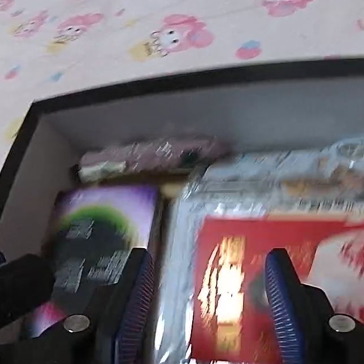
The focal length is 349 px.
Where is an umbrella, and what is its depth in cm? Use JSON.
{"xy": [151, 152], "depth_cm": 26.7}
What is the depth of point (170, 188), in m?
0.263
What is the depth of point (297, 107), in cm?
23.5
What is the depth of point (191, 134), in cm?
27.2
